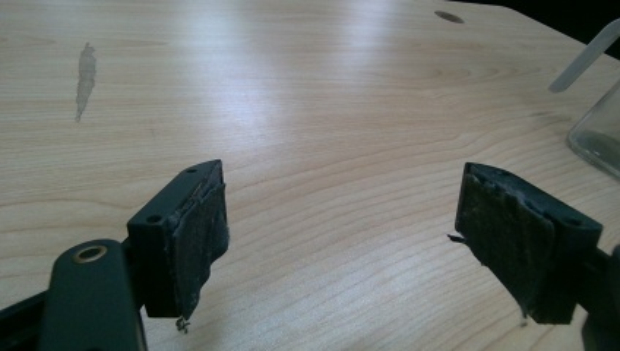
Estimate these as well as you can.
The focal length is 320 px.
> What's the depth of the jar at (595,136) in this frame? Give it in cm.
23.6 cm
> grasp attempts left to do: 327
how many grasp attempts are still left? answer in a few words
327 grasp attempts
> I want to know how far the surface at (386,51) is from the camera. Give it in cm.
32.7 cm
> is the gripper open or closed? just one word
open
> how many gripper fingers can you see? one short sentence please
there are two gripper fingers.
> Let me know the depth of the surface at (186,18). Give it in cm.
29.3 cm
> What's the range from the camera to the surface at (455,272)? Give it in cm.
14.6 cm
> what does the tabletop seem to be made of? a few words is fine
wood or wood-look laminate
